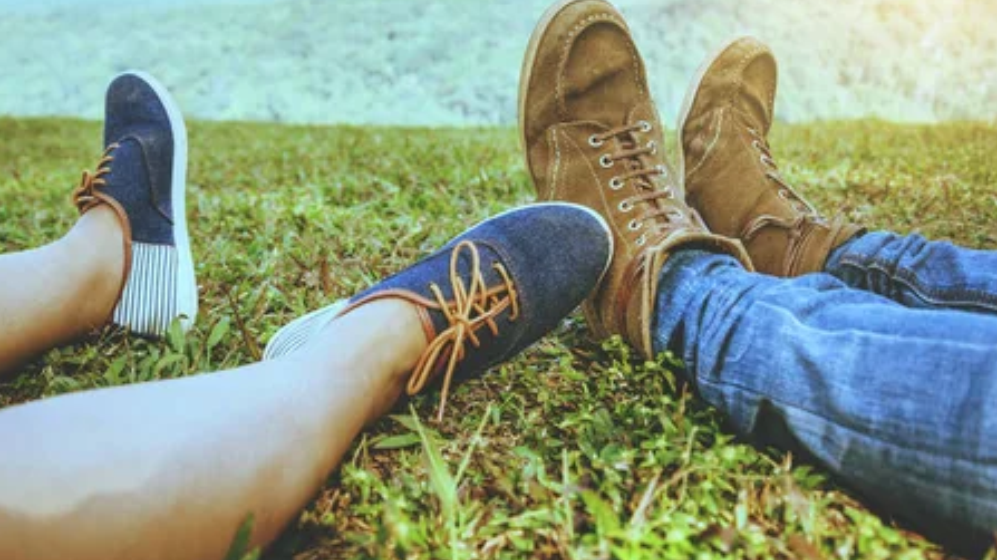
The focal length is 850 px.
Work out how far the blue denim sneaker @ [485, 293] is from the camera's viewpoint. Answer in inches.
Around 20.3 in
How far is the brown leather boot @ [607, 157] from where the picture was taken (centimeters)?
Around 67.7 cm
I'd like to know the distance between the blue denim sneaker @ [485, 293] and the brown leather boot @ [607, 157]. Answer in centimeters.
Around 20.7 cm
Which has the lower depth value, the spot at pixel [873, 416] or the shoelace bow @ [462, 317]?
The spot at pixel [873, 416]
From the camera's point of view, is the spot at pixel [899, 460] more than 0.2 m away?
Yes
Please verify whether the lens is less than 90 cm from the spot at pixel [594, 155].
Yes
